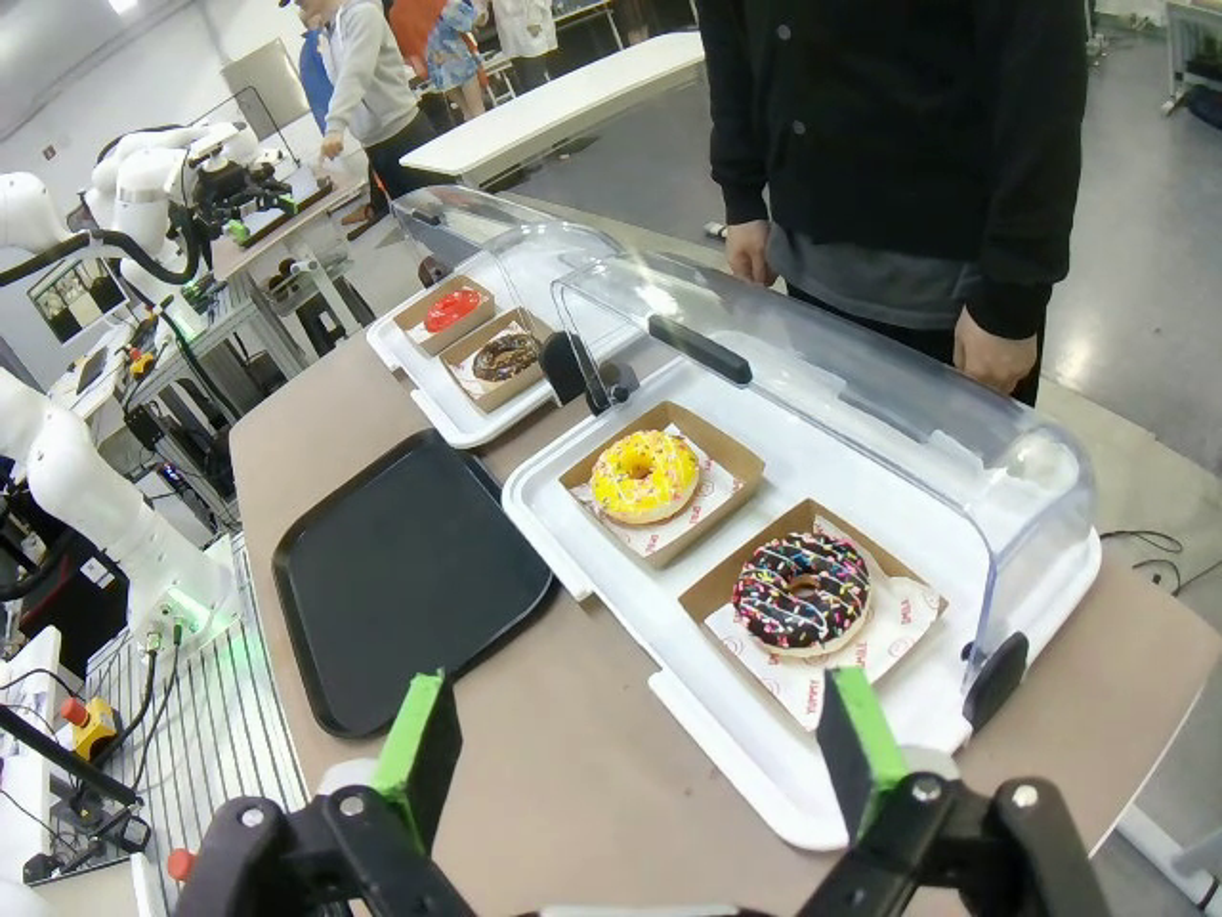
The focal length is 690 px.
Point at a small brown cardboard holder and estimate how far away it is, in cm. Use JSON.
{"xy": [739, 469], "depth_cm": 56.7}
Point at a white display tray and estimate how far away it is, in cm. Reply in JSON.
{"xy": [753, 740], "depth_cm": 41.8}
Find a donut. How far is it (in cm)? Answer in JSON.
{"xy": [799, 597], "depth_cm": 43.8}
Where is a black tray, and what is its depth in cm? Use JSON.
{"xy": [409, 574], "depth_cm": 65.2}
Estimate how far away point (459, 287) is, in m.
1.056
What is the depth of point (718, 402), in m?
0.660
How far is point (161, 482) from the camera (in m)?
2.302
